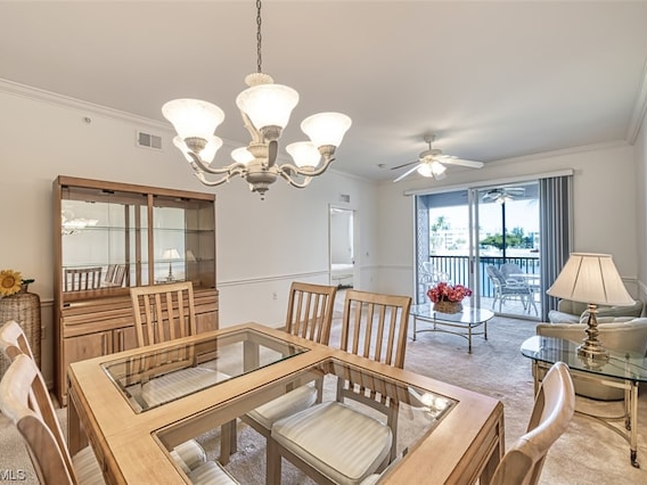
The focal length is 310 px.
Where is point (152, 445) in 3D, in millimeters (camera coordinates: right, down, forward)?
(-534, 633, 956)

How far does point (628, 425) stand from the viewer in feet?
7.38

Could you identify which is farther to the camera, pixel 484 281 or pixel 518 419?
pixel 484 281

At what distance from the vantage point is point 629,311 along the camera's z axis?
3488 millimetres

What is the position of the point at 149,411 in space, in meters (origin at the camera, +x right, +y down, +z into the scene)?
(-0.65, 0.63, 1.15)

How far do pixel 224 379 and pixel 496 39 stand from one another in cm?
272

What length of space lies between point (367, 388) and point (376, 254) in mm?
5434

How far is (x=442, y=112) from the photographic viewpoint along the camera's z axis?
3.30 m

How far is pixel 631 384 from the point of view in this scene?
6.52 feet

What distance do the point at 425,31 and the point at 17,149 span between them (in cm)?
341

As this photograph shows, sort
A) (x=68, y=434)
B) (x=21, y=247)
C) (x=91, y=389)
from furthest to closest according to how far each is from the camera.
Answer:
1. (x=21, y=247)
2. (x=68, y=434)
3. (x=91, y=389)

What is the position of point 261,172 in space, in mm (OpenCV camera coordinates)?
(-344, -386, 1715)

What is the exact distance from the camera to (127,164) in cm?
327

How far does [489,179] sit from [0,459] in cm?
648

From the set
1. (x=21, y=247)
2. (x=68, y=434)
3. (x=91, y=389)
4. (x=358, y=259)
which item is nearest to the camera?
(x=91, y=389)

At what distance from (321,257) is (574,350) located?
364cm

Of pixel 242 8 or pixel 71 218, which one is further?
pixel 71 218

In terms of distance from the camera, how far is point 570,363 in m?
2.26

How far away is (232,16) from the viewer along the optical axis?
6.22ft

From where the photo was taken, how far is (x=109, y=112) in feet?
10.1

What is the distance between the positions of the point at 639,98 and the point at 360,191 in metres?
4.06

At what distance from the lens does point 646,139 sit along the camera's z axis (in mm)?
3328

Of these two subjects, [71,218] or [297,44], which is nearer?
[297,44]
